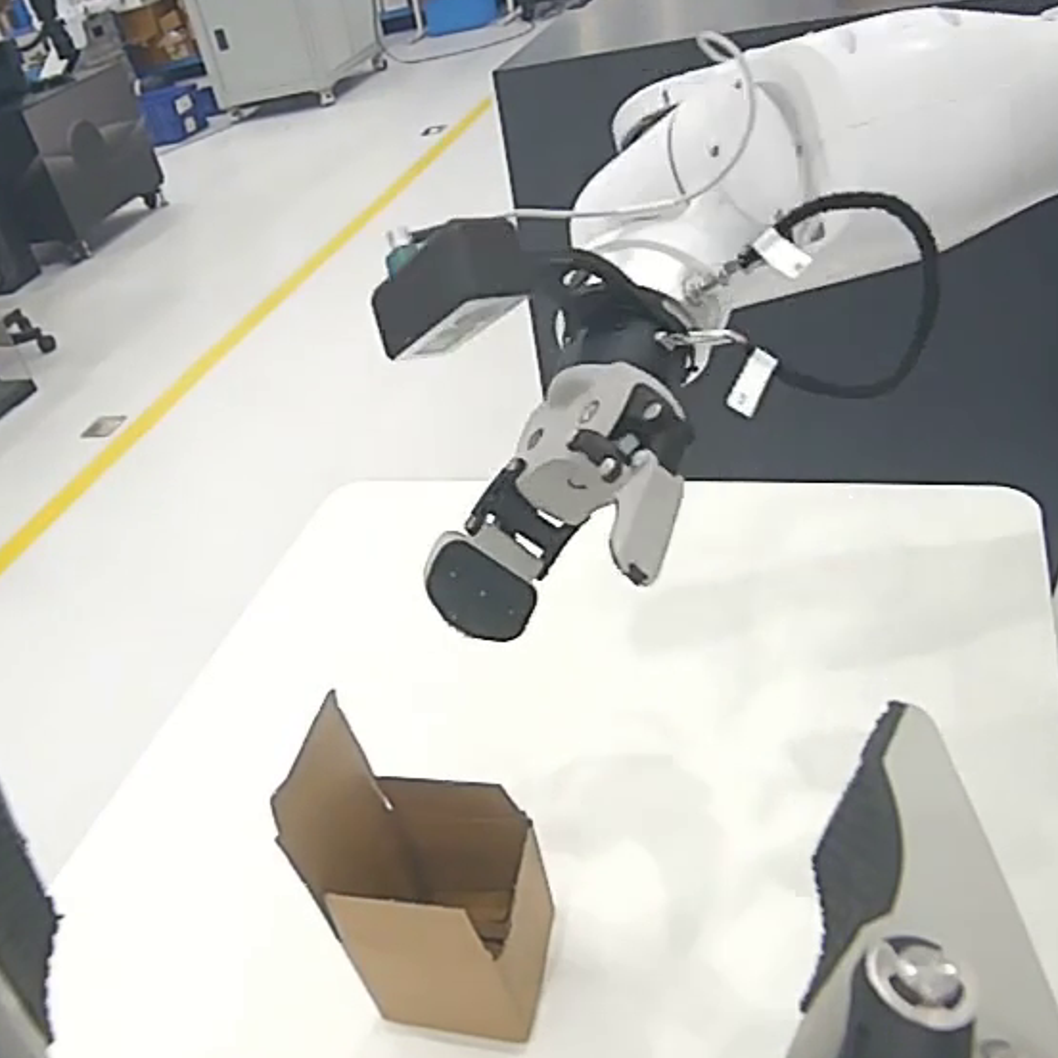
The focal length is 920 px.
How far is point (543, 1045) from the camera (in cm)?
46.3
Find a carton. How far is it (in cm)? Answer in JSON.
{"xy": [422, 873], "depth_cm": 50.8}
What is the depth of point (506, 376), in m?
2.452
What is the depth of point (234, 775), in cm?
66.1
